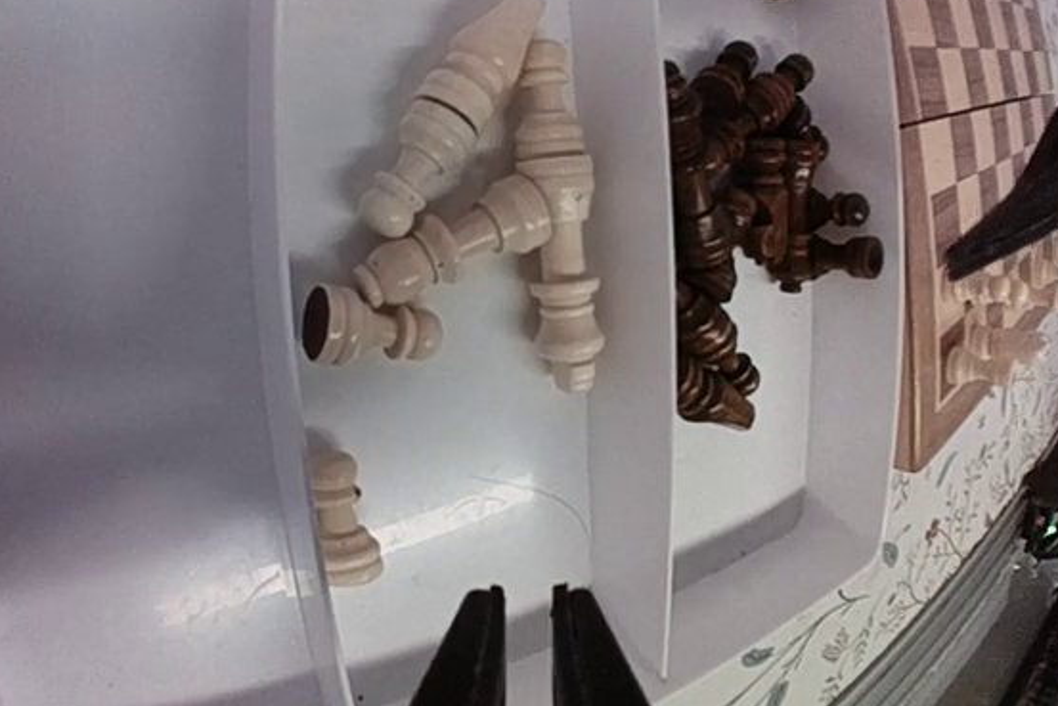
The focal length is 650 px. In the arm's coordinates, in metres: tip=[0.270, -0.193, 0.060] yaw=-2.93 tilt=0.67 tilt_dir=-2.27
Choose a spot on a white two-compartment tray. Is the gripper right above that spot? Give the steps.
White two-compartment tray: pixel (519, 485)
Where the gripper would land: (401, 501)
Error right in the picture: about 0.031 m
Error up in the picture: about -0.002 m
Picture right, in the arm's axes = (cos(yaw), sin(yaw)) = (cos(-2.93), sin(-2.93)) = (-0.978, -0.210)
Picture up, in the arm's axes = (-sin(yaw), cos(yaw)) = (0.210, -0.978)
Move = error right * picture right + error up * picture up = 0.031 * (-0.978, -0.210) + (-0.002) * (0.210, -0.978) = (-0.031, -0.005) m
New position = tip + move = (0.270, -0.193) + (-0.031, -0.005) = (0.239, -0.198) m
Length of the move = sqrt((-0.031)^2 + (-0.005)^2) = 0.031 m
Lined up (within 0.02 m)? 0.031 >= 0.02, so no
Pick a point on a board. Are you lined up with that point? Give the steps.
Board: pixel (974, 73)
Where the gripper would land: (401, 501)
Error right in the picture: about 0.268 m
Error up in the picture: about 0.142 m
Picture right, in the arm's axes = (cos(yaw), sin(yaw)) = (cos(-2.93), sin(-2.93)) = (-0.978, -0.210)
Picture up, in the arm's axes = (-sin(yaw), cos(yaw)) = (0.210, -0.978)
Move = error right * picture right + error up * picture up = 0.268 * (-0.978, -0.210) + 0.142 * (0.210, -0.978) = (-0.232, -0.195) m
New position = tip + move = (0.270, -0.193) + (-0.232, -0.195) = (0.038, -0.388) m
Length of the move = sqrt((-0.232)^2 + (-0.195)^2) = 0.303 m
Lined up (within 0.02 m)? 0.303 >= 0.02, so no
